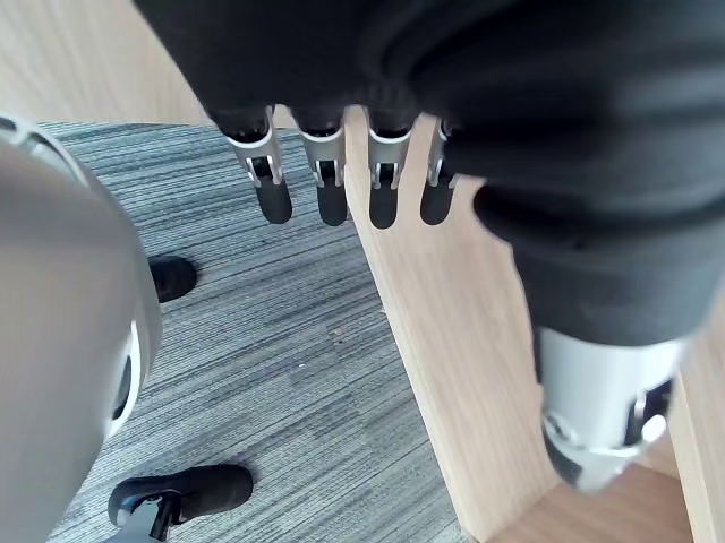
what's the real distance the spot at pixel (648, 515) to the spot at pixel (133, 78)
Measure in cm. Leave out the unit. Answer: 97.7
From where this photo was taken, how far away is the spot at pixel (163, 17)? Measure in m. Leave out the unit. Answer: 0.049
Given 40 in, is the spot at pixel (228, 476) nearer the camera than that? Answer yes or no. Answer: yes
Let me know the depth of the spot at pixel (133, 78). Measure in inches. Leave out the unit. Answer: 14.8
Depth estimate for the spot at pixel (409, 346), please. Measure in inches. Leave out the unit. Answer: 24.5
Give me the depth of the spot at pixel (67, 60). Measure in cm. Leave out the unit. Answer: 32.9
